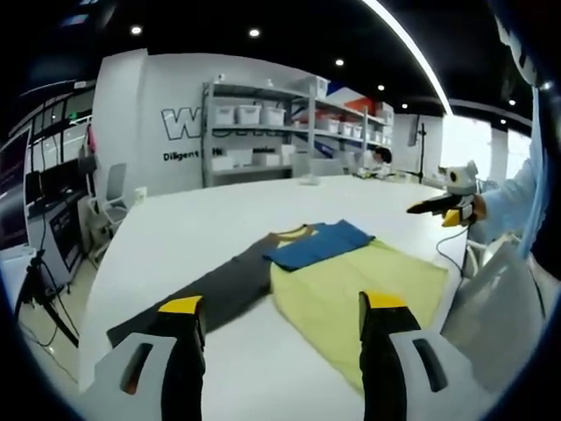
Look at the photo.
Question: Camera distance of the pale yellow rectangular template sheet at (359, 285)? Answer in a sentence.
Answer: The pale yellow rectangular template sheet at (359, 285) lies at roughly 0.317 metres from the camera.

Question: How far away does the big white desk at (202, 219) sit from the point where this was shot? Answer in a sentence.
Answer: The big white desk at (202, 219) sits 0.596 metres from the camera.

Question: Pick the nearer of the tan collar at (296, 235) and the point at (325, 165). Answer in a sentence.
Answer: Of the tan collar at (296, 235) and the point at (325, 165), the shallower in depth is the tan collar at (296, 235).

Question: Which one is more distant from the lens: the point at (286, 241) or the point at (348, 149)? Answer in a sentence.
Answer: Of the two, the point at (286, 241) and the point at (348, 149), the farther is the point at (348, 149).

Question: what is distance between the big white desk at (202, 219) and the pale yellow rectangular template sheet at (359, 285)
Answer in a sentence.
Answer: The distance from the big white desk at (202, 219) to the pale yellow rectangular template sheet at (359, 285) is 0.523 metres.

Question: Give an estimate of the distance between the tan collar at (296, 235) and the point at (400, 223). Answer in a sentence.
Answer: The tan collar at (296, 235) and the point at (400, 223) are 0.417 metres apart.

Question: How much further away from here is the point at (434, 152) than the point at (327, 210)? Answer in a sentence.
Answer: The difference in camera distance, the point at (434, 152) minus the point at (327, 210), is 3.150 metres.

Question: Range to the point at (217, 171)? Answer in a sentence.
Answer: From the lens, the point at (217, 171) is about 2.070 metres away.

